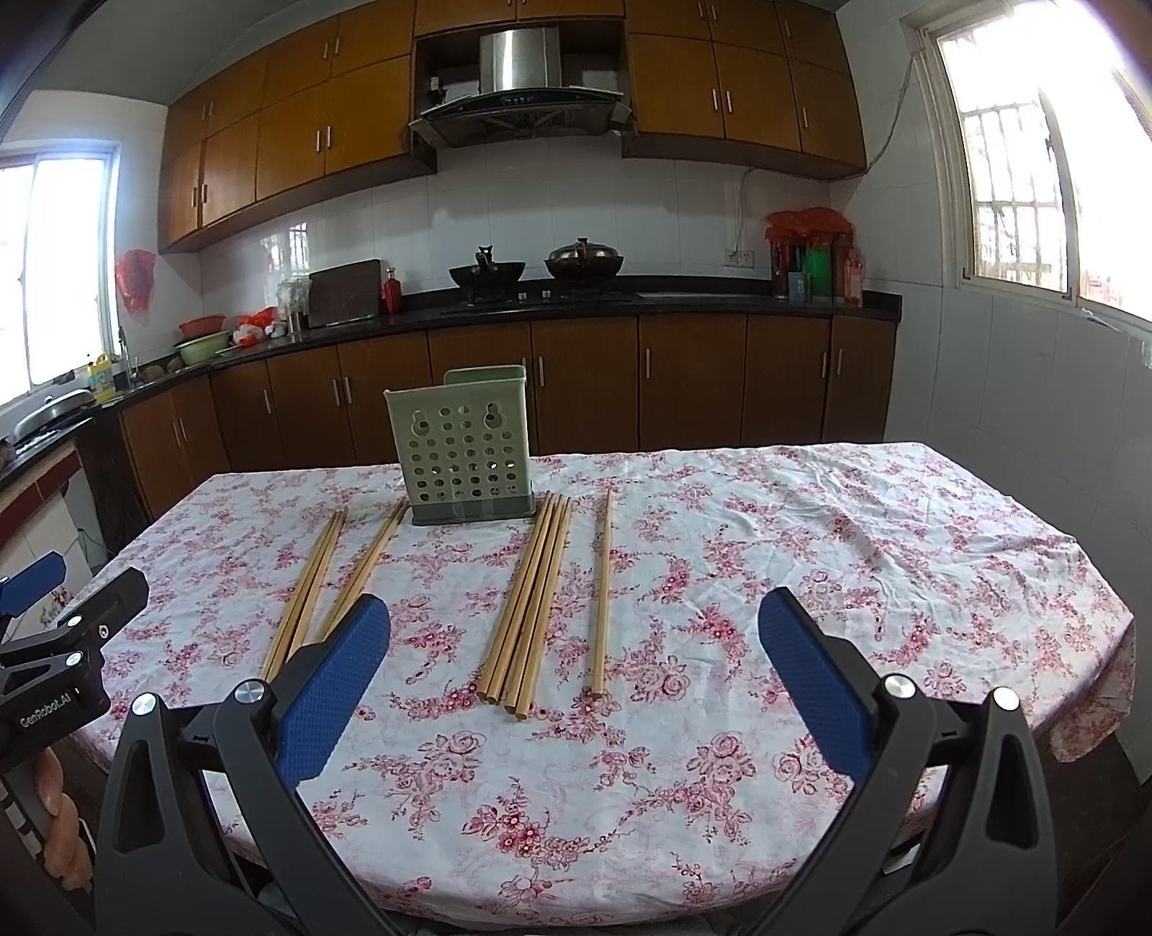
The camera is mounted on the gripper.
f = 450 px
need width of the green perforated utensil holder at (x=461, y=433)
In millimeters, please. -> 130 millimeters
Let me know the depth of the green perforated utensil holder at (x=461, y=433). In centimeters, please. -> 41.2 centimeters
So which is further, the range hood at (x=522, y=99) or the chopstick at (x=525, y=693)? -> The range hood
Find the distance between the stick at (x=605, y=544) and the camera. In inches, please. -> 15.6 inches
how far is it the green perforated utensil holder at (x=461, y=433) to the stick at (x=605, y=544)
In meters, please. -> 0.170 meters
